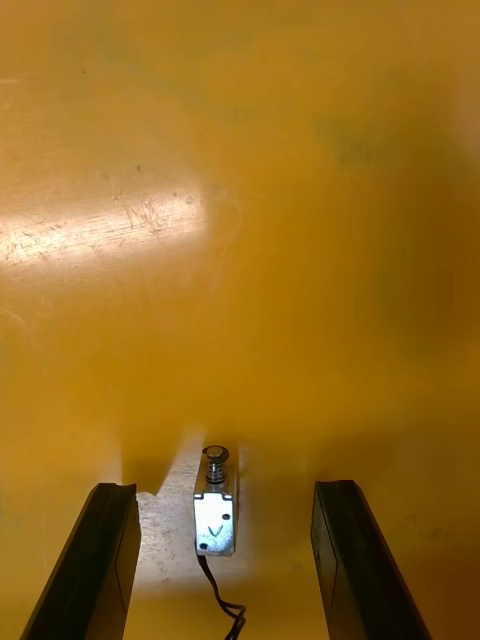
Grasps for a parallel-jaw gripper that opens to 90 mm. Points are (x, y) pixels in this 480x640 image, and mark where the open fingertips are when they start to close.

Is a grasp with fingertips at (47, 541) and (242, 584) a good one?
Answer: No

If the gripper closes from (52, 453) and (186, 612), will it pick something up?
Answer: No

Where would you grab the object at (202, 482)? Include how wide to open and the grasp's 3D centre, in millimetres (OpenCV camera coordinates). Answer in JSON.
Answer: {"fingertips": [[155, 487], [276, 491]], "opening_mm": 32, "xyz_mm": [-4, 48, 104]}

